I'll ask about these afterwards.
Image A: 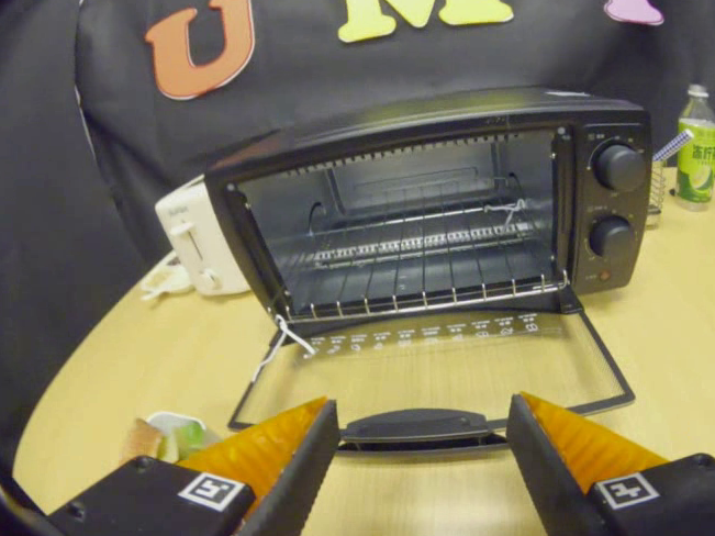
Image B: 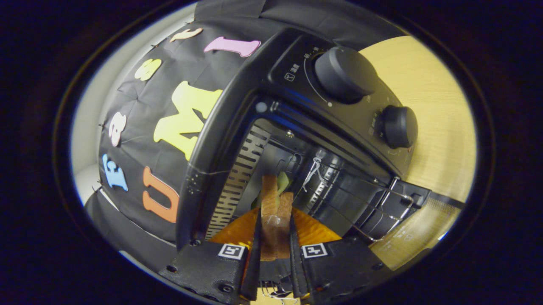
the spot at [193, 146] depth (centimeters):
49.3
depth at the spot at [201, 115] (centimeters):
48.2
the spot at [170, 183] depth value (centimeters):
50.7
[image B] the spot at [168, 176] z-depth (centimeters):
50.5
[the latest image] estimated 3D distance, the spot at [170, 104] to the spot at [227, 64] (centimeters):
34.9
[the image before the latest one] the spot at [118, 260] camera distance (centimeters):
82.5
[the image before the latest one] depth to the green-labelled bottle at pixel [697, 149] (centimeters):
26.4
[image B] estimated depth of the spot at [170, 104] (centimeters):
48.2
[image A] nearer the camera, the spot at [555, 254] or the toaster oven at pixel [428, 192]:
spot at [555, 254]
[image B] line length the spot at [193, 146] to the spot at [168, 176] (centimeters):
22.5
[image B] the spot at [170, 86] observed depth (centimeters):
47.2
